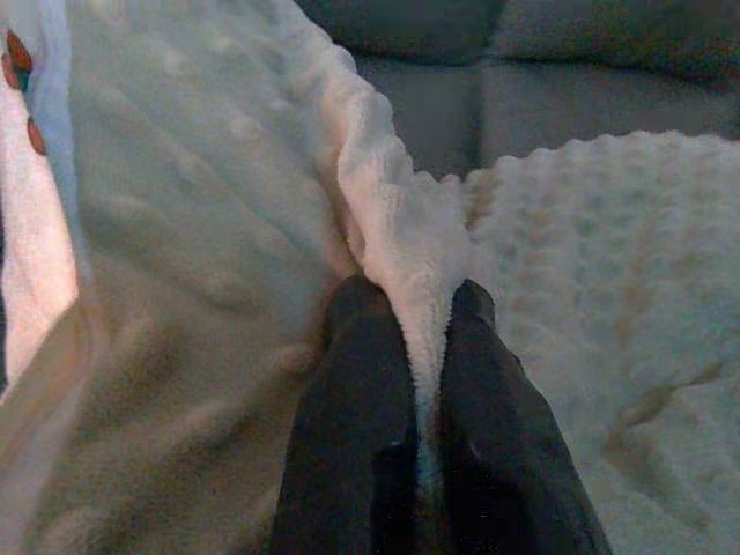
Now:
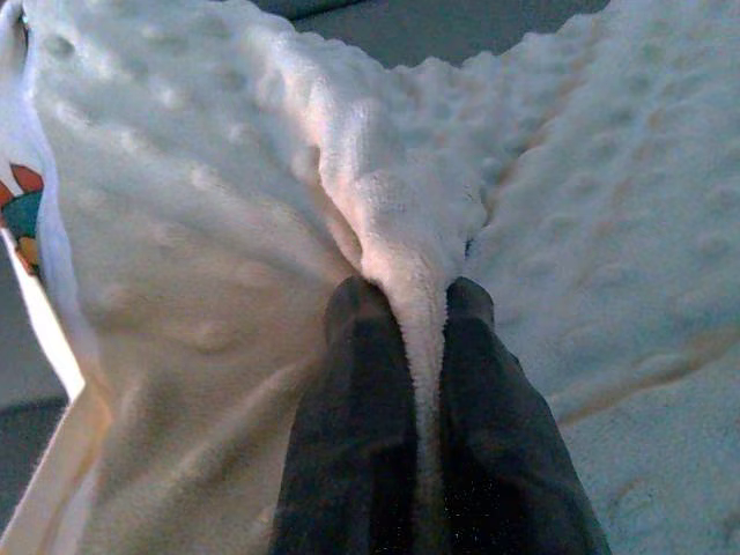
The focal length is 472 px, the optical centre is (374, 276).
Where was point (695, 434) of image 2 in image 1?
out of view
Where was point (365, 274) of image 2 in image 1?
moved
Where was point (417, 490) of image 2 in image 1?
on the gripper
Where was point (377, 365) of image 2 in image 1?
on the gripper
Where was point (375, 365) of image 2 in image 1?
on the gripper
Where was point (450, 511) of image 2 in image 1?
on the gripper
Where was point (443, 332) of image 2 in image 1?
on the gripper
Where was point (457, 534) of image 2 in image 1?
on the gripper
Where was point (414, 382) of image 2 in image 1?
on the gripper
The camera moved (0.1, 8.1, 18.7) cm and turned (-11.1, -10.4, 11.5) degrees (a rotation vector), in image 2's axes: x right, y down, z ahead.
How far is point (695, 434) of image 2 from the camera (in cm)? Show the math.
In image 1: out of view, so can't triangulate
Depth ≈ 8.1 cm
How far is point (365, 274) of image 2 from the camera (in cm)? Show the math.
In image 1: it moved, so can't triangulate
Depth ≈ 8.3 cm
